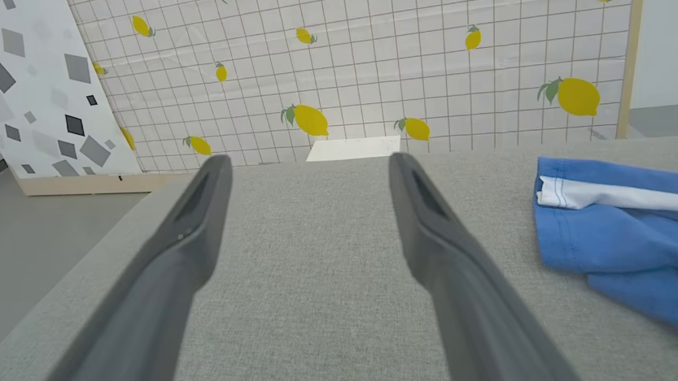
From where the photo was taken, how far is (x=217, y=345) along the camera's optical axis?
28.0 cm

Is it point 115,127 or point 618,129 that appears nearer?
point 618,129

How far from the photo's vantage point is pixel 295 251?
34.5 centimetres

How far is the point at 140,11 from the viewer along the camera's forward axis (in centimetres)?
88.3

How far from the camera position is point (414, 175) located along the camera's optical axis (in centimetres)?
10.0

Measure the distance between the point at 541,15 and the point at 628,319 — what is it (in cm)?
72.1

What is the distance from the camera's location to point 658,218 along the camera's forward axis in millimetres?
295

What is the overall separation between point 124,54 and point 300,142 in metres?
0.52

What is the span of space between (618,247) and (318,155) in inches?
29.51

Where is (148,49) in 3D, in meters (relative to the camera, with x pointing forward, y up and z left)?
(0.939, 0.361, 0.490)

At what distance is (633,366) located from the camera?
0.23m

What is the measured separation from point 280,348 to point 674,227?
10.76 inches

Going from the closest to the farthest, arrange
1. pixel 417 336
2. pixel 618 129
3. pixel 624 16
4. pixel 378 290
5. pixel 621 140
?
1. pixel 417 336
2. pixel 378 290
3. pixel 621 140
4. pixel 624 16
5. pixel 618 129

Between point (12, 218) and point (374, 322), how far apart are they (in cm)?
151.2

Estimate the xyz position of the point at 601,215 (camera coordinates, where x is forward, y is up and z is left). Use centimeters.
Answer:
(28.9, -1.6, -17.6)

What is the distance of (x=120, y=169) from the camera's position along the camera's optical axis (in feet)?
3.94

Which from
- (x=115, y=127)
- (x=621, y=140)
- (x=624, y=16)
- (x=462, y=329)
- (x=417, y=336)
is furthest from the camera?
(x=115, y=127)

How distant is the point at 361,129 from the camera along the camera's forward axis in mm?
987

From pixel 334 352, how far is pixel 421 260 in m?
0.19

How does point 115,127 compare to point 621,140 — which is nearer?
point 621,140

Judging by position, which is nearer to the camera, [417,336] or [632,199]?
[417,336]

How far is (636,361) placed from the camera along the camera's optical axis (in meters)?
0.23

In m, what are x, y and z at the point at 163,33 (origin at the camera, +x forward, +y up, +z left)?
(0.909, 0.391, 0.438)
